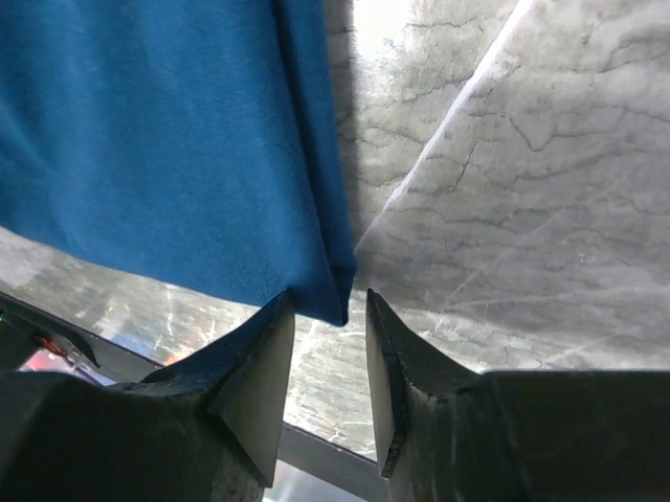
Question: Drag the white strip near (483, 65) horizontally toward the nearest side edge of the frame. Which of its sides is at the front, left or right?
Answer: Right

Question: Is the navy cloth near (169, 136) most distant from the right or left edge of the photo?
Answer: Right

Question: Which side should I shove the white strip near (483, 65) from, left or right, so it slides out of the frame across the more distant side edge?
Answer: Right

